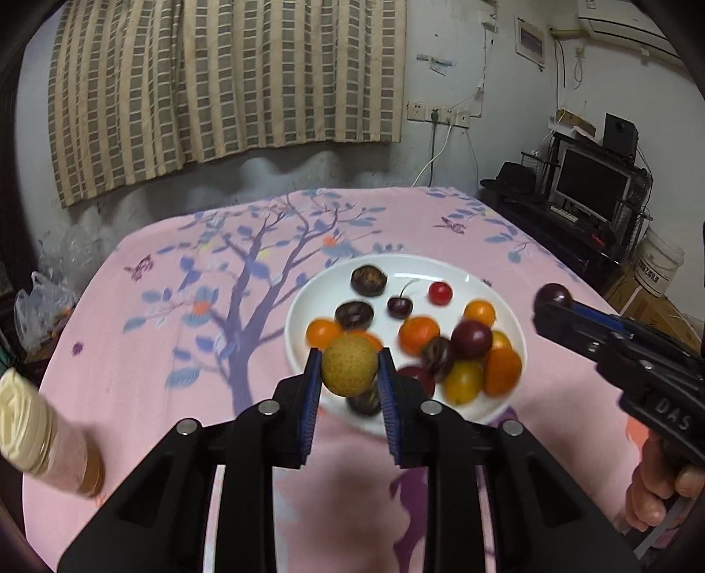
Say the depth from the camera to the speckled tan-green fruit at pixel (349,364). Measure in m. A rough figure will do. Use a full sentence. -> The camera is separated from the speckled tan-green fruit at pixel (349,364) by 0.11 metres.
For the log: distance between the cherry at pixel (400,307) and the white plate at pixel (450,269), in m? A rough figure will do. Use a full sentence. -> The white plate at pixel (450,269) lies at a distance from the cherry at pixel (400,307) of about 0.10 metres.
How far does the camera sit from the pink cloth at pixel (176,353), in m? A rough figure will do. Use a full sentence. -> The scene depth at the pink cloth at pixel (176,353) is 0.26 metres.
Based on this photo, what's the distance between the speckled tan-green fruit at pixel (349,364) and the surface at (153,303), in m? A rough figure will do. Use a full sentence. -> The actual distance between the speckled tan-green fruit at pixel (349,364) and the surface at (153,303) is close to 0.35 metres.
